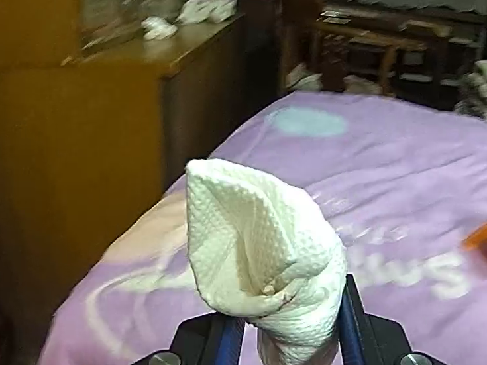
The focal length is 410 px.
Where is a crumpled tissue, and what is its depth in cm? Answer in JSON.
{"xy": [270, 257], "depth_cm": 9.0}
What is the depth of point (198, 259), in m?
0.095
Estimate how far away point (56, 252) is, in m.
0.628
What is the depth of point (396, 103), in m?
1.005
